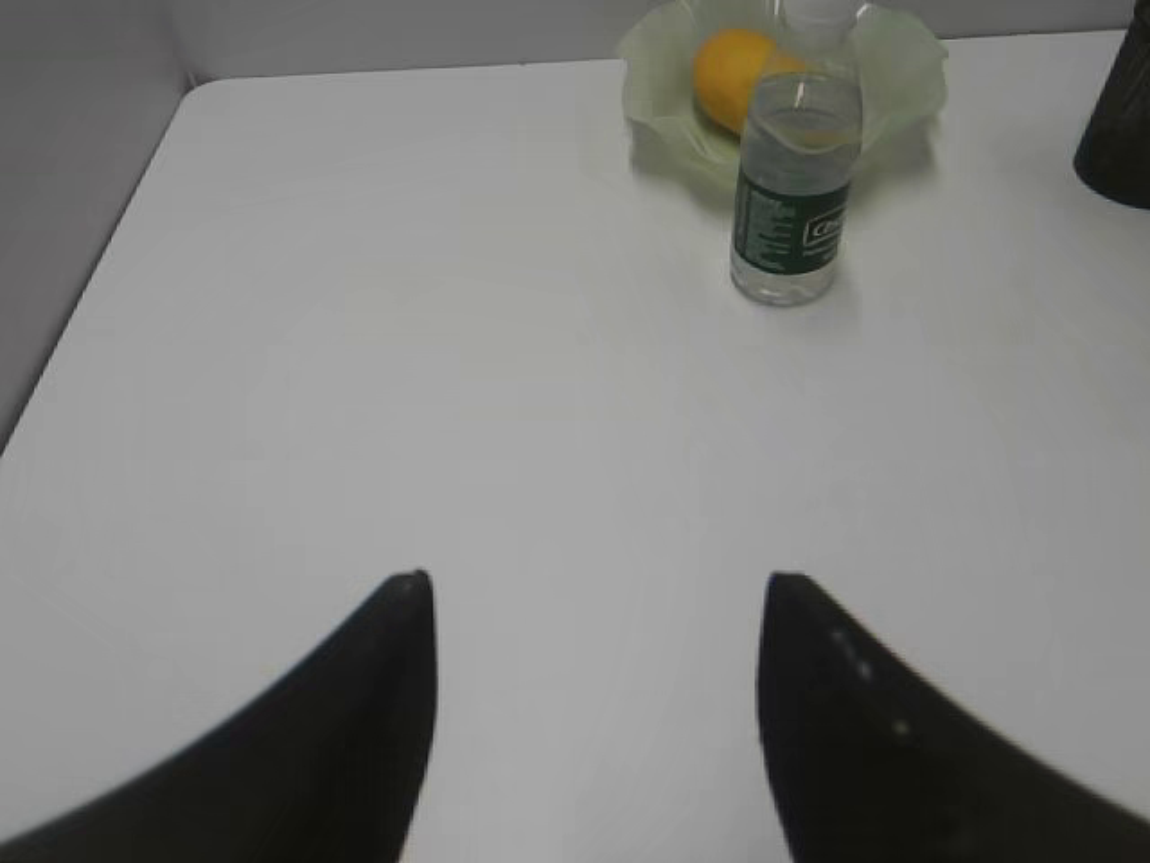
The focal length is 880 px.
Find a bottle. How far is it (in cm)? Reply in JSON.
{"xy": [804, 117], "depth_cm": 42.2}
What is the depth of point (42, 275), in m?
0.504
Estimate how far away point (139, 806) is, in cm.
6.7
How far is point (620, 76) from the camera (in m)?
0.677
